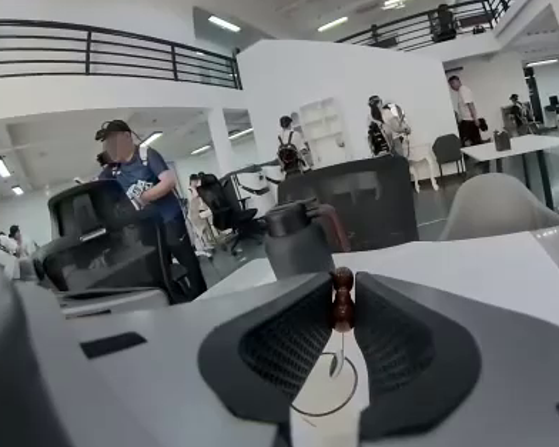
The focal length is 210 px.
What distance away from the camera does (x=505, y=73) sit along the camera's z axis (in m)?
2.101

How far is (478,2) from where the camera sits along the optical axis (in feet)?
5.152

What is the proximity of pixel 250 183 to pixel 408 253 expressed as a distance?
3.186 metres

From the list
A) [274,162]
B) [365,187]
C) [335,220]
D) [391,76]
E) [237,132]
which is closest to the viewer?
[335,220]

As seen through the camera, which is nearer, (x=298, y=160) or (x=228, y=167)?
(x=298, y=160)

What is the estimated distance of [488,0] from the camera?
1377 mm

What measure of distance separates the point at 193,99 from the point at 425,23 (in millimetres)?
5014

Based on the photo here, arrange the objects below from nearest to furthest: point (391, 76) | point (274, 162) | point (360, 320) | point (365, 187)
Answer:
point (360, 320), point (365, 187), point (391, 76), point (274, 162)

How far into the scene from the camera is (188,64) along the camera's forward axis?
127.93 inches

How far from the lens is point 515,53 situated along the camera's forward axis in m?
1.752

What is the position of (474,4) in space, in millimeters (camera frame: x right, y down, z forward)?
(3710, -4425, 1731)

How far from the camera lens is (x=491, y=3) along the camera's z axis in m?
1.360

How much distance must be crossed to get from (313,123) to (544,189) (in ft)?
10.973

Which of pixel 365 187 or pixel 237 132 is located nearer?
pixel 365 187

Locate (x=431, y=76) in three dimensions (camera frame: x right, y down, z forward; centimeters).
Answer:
(212.3, -211.3, 211.5)

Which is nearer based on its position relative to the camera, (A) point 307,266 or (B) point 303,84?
(A) point 307,266

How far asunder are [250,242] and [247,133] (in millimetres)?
3132

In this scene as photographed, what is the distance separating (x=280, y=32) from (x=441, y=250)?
730.2 cm

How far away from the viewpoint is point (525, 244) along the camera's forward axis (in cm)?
26.7

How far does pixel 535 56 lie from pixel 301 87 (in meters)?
5.280

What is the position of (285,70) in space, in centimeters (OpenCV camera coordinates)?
(-3.1, -269.8, 331.8)

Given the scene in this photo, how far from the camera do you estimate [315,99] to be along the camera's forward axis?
322.0 centimetres

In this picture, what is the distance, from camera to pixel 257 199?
11.553ft
